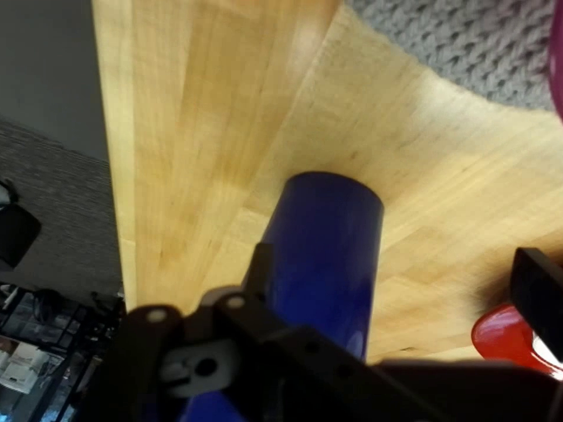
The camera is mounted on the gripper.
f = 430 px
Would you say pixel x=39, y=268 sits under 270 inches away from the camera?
Yes
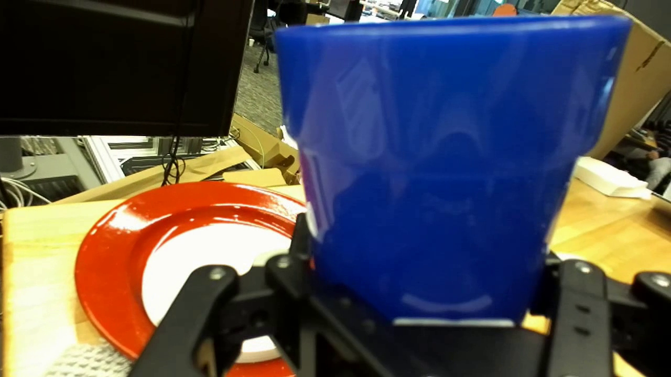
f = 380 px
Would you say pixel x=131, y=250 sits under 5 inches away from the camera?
No
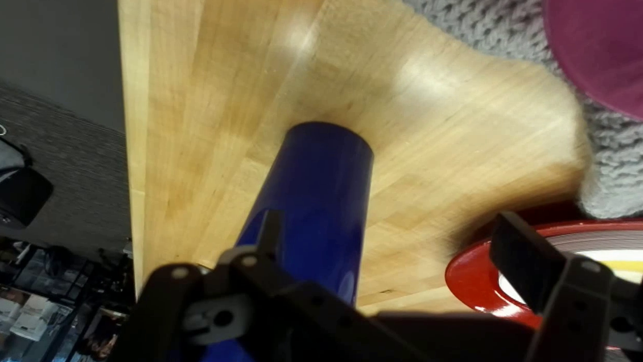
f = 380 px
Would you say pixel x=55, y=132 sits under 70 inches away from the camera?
No
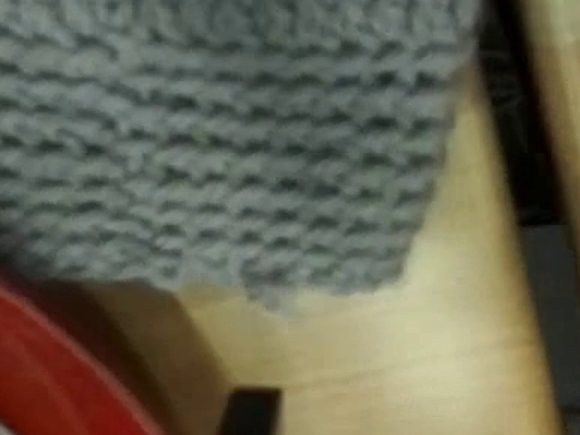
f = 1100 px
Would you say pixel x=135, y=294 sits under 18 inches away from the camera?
Yes
